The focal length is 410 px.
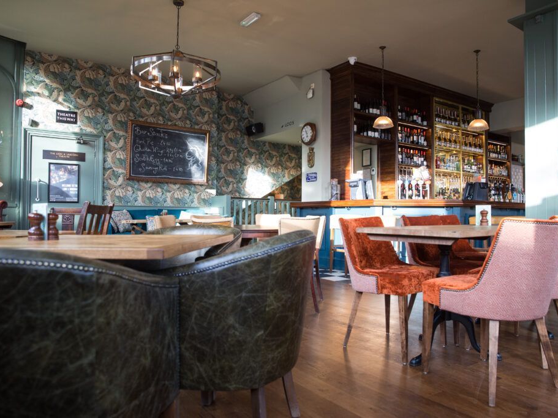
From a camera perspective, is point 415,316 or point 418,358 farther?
point 415,316

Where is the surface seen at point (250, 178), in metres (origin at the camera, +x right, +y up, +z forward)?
(-0.63, 0.68, 9.16)

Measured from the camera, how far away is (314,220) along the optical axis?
3.93m

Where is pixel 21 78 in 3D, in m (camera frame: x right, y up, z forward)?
(-3.97, 2.02, 6.48)

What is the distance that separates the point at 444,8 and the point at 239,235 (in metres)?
4.73

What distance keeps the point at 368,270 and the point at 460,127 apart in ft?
24.0

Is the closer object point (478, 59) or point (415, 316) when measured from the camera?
point (415, 316)

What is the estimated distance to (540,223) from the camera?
1828mm

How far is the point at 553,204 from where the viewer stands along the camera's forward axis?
160 inches

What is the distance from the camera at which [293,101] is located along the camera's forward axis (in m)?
8.08

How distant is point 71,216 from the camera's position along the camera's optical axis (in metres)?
6.27

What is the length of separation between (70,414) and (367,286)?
1.95m

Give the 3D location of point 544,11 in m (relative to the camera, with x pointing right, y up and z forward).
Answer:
(2.73, 2.03, 4.15)

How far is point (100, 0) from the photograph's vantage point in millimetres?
5161

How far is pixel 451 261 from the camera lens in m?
3.51

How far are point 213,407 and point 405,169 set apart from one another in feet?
23.5

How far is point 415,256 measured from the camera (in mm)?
3349

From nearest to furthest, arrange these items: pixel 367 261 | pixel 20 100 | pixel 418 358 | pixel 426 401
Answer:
pixel 426 401
pixel 418 358
pixel 367 261
pixel 20 100

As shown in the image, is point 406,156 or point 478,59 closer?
point 478,59

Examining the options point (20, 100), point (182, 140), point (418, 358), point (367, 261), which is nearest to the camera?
point (418, 358)

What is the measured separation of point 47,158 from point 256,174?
4112 millimetres

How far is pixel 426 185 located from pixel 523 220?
6153 mm

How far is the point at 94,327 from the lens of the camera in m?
0.89
